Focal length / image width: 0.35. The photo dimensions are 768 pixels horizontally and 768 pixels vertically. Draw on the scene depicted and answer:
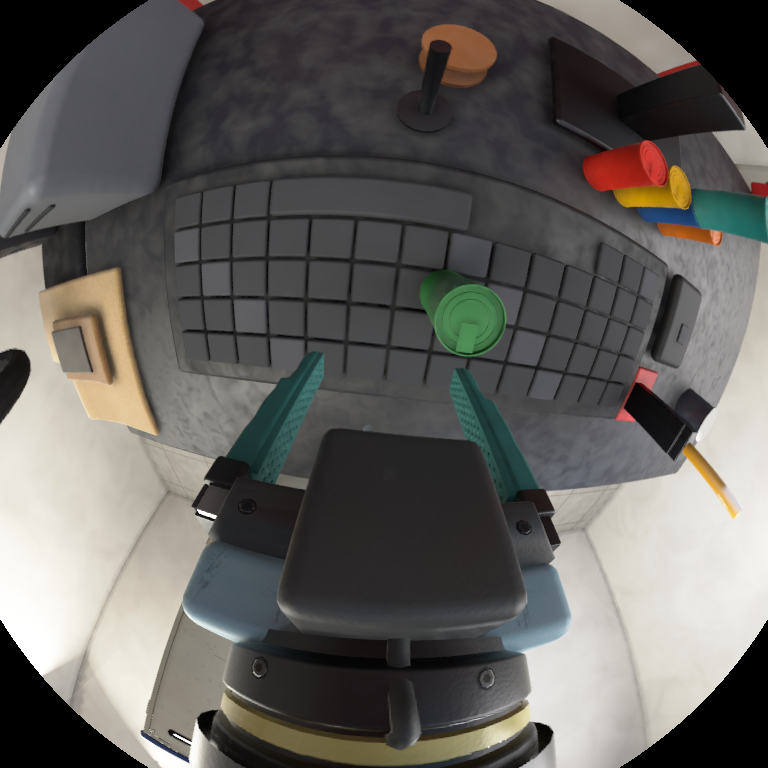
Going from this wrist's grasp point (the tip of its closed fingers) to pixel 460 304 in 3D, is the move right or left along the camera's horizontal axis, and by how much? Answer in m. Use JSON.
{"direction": "right", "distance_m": 0.054}

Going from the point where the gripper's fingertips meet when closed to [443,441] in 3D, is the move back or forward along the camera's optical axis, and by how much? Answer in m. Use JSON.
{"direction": "back", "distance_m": 0.118}

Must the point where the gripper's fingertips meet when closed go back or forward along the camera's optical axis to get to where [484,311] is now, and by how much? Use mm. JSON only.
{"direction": "forward", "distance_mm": 23}

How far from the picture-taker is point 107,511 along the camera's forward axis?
117.8cm

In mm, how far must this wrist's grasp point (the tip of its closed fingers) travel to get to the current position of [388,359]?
181

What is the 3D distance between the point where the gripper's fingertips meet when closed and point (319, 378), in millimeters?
43

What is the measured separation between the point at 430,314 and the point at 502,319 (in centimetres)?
6.0

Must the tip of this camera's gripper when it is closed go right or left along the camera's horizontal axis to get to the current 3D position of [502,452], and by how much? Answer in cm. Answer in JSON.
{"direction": "right", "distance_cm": 4.3}

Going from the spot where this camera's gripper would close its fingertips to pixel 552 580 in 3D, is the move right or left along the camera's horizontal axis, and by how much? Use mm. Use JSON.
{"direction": "right", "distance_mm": 34}

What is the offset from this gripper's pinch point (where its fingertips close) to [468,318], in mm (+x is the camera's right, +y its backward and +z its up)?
(61, -27, 42)

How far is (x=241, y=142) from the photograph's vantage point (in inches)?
8.89

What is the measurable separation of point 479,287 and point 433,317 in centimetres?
4.2

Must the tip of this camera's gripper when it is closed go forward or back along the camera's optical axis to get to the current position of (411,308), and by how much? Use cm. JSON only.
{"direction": "forward", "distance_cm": 15.2}

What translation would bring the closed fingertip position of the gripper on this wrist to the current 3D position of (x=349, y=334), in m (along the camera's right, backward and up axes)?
(-0.046, -0.163, 0.054)

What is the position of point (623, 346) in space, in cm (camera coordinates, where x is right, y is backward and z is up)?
(38.8, -31.6, 6.1)

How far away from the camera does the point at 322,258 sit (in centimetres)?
29.3

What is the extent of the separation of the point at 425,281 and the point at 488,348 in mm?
121

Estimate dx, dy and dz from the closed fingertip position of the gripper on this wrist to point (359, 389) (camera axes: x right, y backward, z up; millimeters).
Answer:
(-37, -209, -15)

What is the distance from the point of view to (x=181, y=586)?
1291 millimetres

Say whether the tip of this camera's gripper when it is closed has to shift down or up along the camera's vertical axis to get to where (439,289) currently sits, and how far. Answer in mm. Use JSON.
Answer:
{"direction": "up", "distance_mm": 70}
